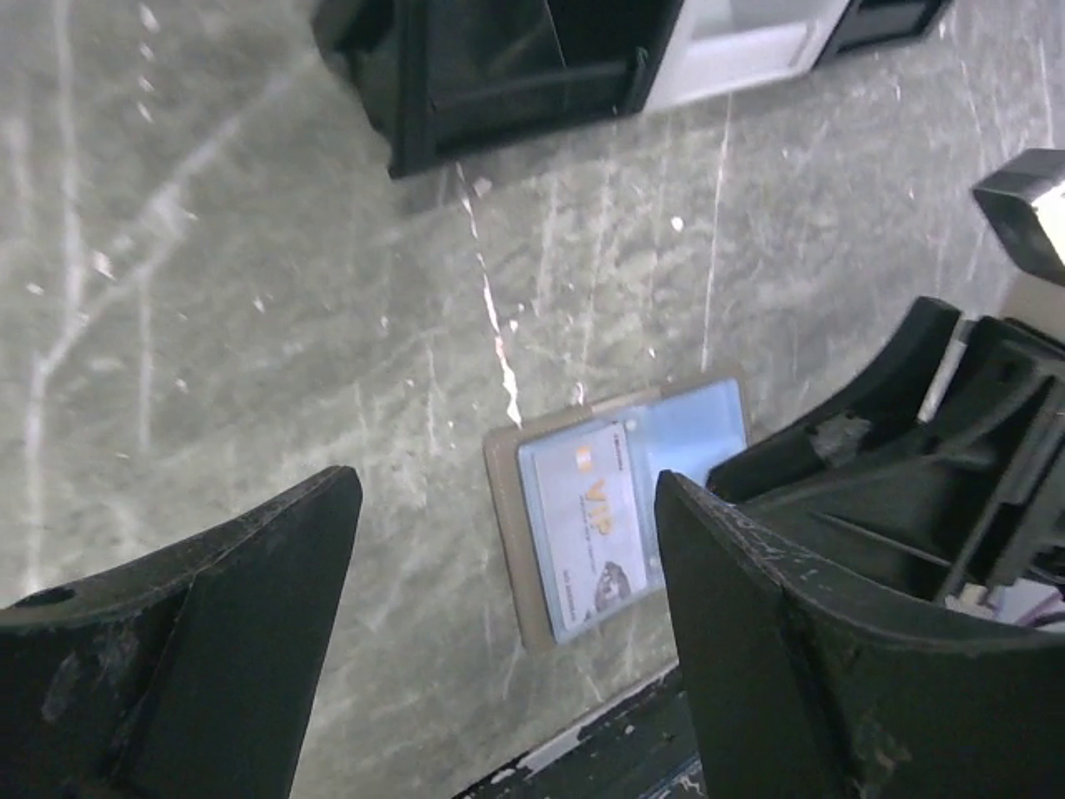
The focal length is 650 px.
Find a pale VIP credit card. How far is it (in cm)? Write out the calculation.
Pixel: (586, 470)
Endpoints: (578, 436), (607, 610)
Size in the image = √((607 − 578)² + (610 − 436)²) = 176 px
Real size ≈ 8.8 cm
Depth = focal length × real size ÷ size in the image = 650 × 8.8 ÷ 176 = 32.5 cm
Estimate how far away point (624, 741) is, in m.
0.336
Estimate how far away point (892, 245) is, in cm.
43.8
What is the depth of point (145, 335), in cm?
21.7
